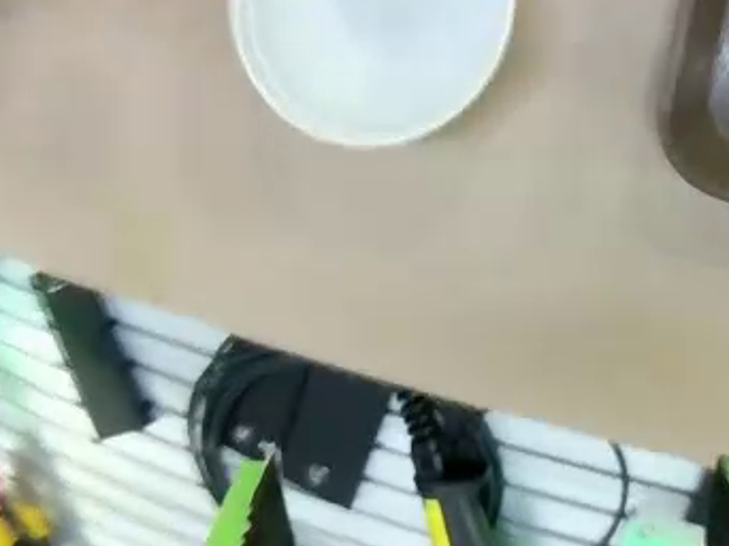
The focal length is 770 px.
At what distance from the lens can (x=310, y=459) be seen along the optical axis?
55.2 cm

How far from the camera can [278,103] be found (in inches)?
12.56

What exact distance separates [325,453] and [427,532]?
0.316 ft

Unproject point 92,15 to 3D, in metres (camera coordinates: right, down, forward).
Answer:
(-0.147, -0.133, 0.378)

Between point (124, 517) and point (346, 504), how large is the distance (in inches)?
9.23

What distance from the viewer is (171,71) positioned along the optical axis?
0.37 metres

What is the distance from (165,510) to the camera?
0.64 metres

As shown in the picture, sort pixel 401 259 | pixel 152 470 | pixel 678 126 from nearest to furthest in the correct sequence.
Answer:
1. pixel 678 126
2. pixel 401 259
3. pixel 152 470

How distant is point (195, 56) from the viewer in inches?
14.24

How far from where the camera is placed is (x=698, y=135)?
28.0cm

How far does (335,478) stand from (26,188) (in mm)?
292

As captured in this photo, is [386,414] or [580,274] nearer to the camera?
[580,274]

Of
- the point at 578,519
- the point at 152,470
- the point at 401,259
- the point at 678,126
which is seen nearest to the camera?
the point at 678,126

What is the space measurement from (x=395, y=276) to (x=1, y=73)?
0.864ft

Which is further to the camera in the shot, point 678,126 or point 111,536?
point 111,536

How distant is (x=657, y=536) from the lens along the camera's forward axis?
48.4 centimetres

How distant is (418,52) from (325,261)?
10.9 centimetres

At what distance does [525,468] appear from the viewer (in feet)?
1.69

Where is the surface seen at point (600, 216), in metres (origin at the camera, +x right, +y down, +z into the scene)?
(0.098, -0.024, 0.313)

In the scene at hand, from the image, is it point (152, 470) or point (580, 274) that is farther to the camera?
point (152, 470)

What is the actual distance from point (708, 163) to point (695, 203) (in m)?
0.03

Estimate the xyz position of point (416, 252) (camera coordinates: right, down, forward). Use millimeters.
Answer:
(23, -9, 345)

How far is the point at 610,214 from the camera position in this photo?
1.019 ft
